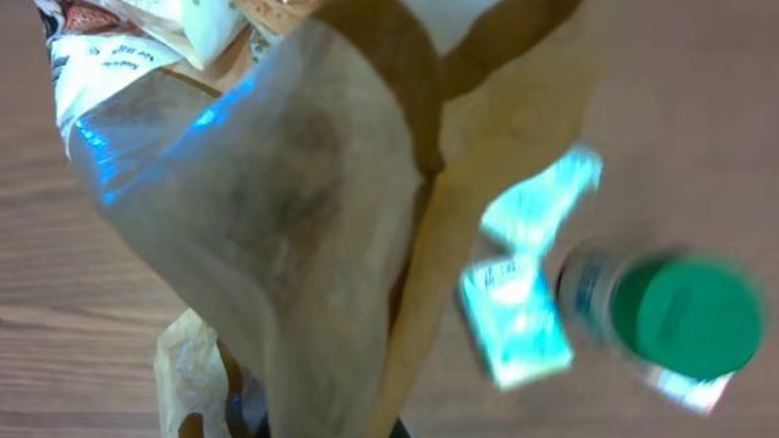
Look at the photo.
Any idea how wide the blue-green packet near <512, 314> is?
53 mm

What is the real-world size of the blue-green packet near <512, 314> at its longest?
79 mm

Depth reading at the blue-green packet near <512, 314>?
276 mm

